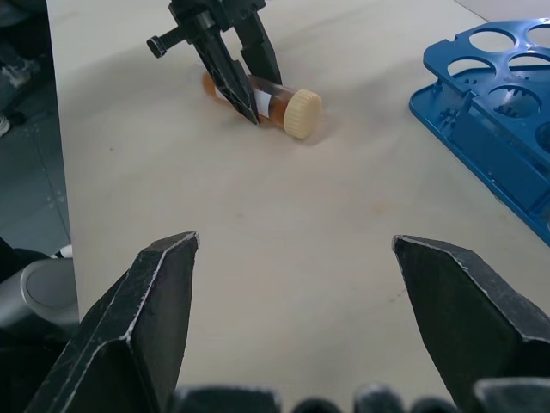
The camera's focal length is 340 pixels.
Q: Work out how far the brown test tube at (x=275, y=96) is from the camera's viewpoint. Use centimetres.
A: ~25.1cm
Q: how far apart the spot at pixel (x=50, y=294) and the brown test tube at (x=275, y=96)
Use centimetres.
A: ~34.8cm
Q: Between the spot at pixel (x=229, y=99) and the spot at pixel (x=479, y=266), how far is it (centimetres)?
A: ~22.5cm
